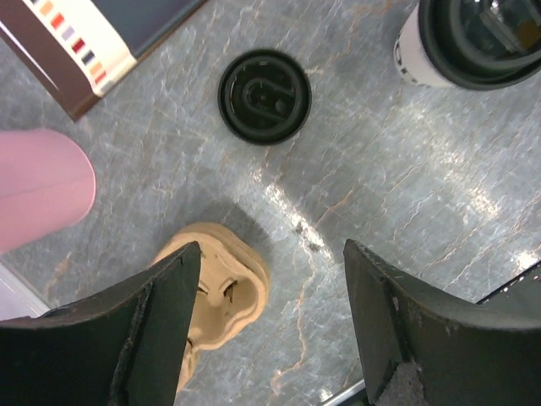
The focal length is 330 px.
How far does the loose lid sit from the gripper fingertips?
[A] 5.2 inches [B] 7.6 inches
[B] 7.6 inches

